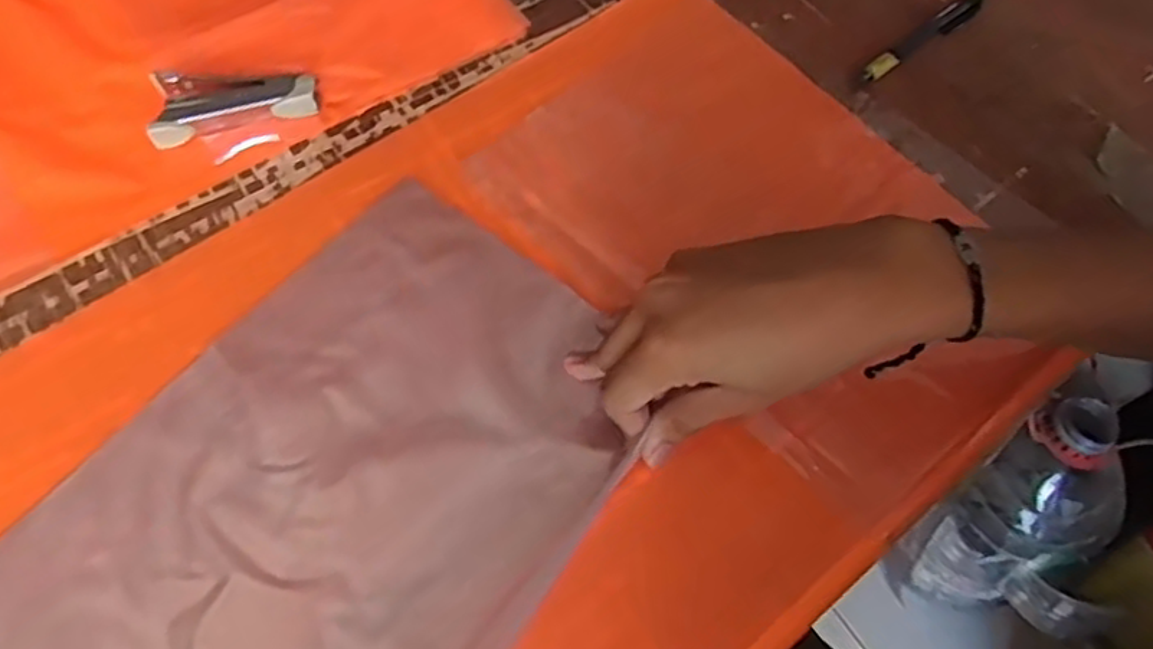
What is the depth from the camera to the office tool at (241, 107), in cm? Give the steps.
Opposite edges: (159, 112), (318, 112)
Actual size across the view ≈ 9.2 cm
Size in the image = 318 - 159 = 159 px
Focal length ≈ 810 px
Distance from the camera = focal length × actual size / size in the image = 810 × 9.2 / 159 = 46.9 cm
